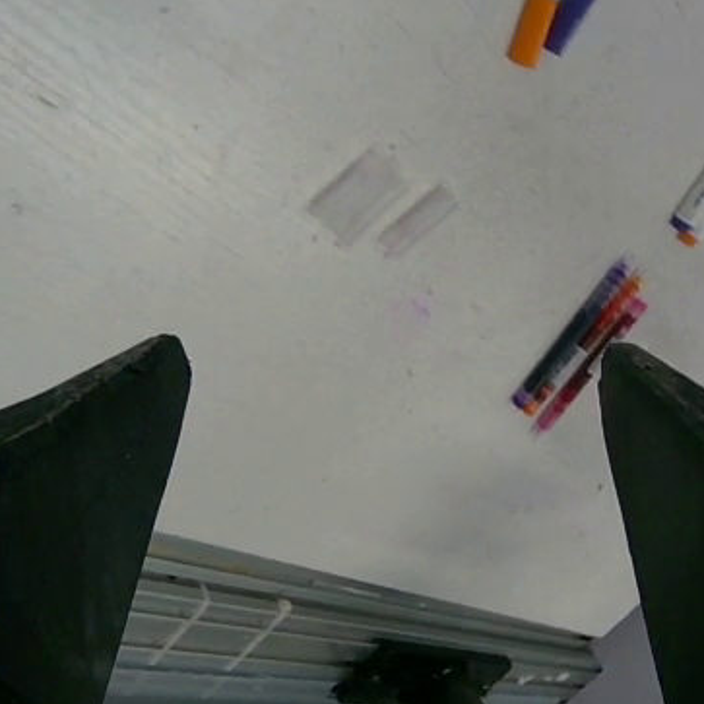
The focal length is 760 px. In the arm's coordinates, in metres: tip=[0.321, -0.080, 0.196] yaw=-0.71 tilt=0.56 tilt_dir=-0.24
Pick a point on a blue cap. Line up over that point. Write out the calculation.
Blue cap: at (575, 0)
Spot straight below the gripper: (164, 54)
Offset right in the picture ≈ 0.176 m
Offset up in the picture ≈ -0.004 m
Picture right, in the arm's axes = (cos(yaw), sin(yaw)) = (cos(-0.71), sin(-0.71)) = (0.758, -0.652)
Picture up, in the arm's axes = (-sin(yaw), cos(yaw)) = (0.652, 0.758)
Move = offset right · picture right + offset up · picture up = 0.176 · (0.758, -0.652) + (-0.004) · (0.652, 0.758) = (0.131, -0.118) m
Goal = tip + move = (0.321, -0.080) + (0.131, -0.118) = (0.452, -0.198) m
Distance to move = √(0.131² + (-0.118)²) = 0.176 m
Lined up to begin with (within 0.02 m)? 0.176 ≥ 0.02, so no
